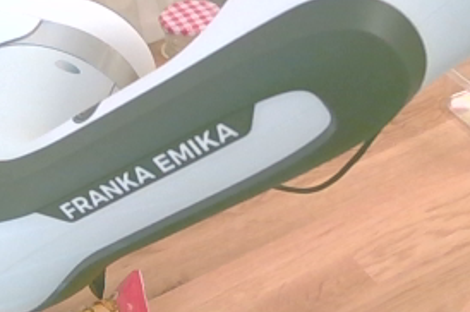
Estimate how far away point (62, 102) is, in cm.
32.2
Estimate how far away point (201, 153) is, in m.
0.247
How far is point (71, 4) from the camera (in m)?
0.368
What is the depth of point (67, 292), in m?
0.304
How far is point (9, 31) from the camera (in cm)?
34.5
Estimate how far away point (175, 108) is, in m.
0.238
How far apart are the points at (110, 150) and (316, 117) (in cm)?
7.6
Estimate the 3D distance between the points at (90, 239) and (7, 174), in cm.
4.2
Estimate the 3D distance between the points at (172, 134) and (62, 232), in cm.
7.1
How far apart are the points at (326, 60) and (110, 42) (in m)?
0.170
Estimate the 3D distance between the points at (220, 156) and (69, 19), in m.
0.152
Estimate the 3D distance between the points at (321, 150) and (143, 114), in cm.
6.5
